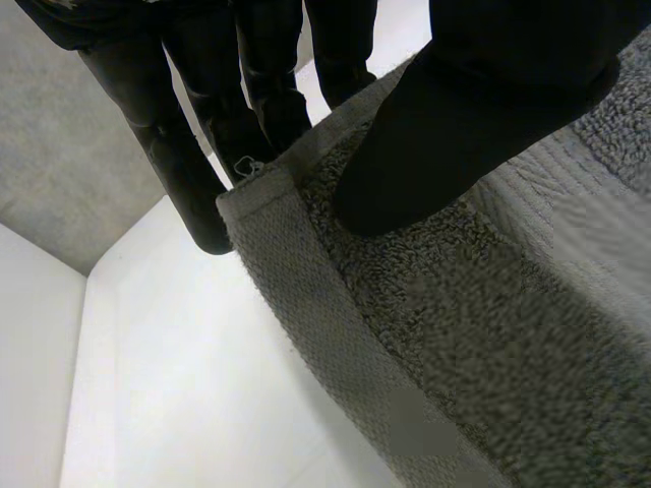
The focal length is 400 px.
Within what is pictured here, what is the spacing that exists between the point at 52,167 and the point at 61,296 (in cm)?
19.1

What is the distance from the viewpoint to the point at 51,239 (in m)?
0.612

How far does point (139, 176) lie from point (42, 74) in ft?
0.591

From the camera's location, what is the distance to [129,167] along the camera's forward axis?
0.616 m

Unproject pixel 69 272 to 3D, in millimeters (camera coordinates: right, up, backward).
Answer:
(-406, -40, -626)

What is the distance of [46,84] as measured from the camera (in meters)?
0.555

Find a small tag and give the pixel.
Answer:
(247, 166)

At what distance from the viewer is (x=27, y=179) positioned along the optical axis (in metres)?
0.580

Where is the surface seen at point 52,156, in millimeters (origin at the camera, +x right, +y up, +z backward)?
(-402, 134, -581)

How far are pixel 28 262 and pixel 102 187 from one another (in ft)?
0.482

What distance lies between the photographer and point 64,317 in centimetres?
54.0

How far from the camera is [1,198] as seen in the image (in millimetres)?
577

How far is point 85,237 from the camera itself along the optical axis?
626 millimetres

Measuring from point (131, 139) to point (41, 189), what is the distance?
0.150 meters

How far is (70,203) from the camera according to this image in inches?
23.85
